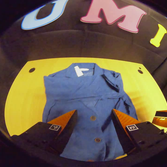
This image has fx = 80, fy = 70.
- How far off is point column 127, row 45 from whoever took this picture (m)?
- ~0.355 m.
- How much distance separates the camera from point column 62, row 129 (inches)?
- ~2.9 in.
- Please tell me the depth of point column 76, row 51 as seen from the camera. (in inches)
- ~16.7 in.
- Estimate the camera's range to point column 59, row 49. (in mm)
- ~396 mm.
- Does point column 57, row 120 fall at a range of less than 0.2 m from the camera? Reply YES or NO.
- YES.
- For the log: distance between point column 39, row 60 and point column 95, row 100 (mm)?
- ~475 mm.
